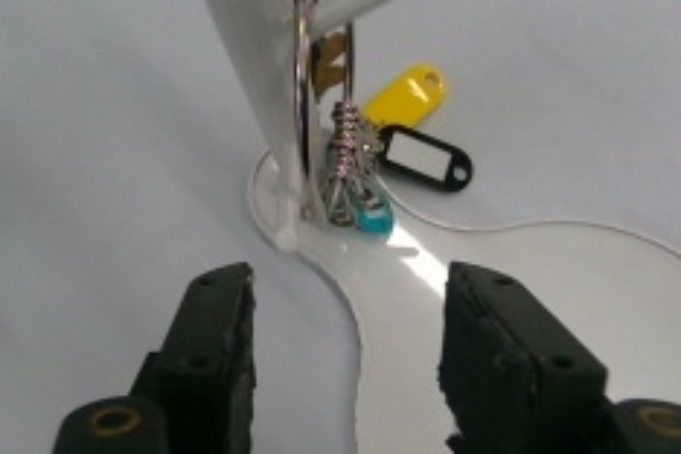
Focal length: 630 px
Operator: For a 4 centimeters opening, is the yellow tag located at <405, 103> narrow enough? (Y/N)
Robot: Y.
